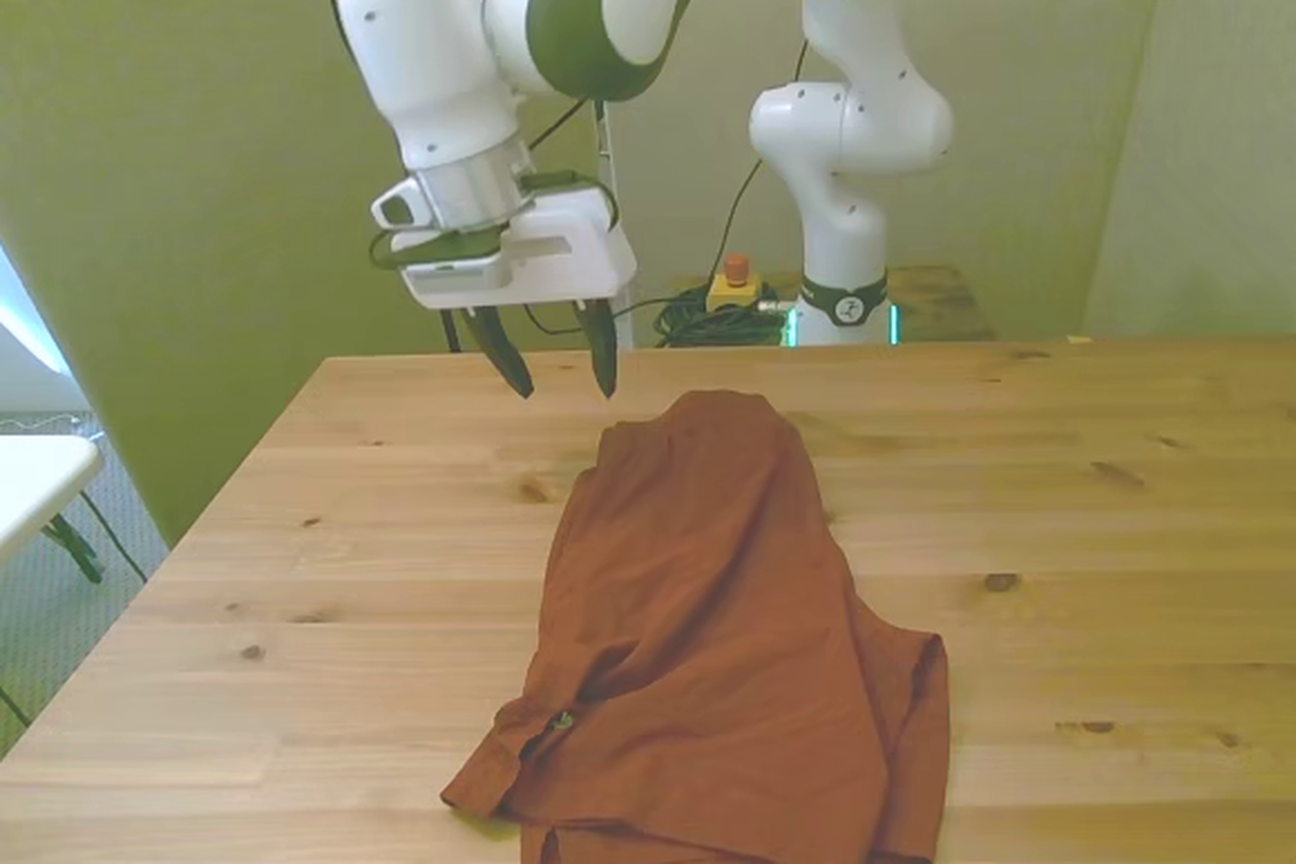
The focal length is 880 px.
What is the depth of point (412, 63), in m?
0.573
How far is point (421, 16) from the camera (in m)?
0.565
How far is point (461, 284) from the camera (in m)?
0.710
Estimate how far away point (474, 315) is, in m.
0.738
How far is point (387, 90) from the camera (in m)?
0.583
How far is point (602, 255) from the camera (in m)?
0.645
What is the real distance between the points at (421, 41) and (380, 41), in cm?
2.5
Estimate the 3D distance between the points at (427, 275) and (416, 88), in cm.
17.5
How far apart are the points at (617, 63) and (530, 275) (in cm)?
17.8
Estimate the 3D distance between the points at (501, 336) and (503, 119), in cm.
19.2
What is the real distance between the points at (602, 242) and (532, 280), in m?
0.073
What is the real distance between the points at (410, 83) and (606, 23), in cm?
13.6
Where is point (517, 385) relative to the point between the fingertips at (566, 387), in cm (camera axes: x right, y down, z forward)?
-4.4, -0.2, 0.3
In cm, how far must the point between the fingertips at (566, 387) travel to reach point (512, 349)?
5.7
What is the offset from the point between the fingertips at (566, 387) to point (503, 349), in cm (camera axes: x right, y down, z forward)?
-5.1, -3.2, -1.6
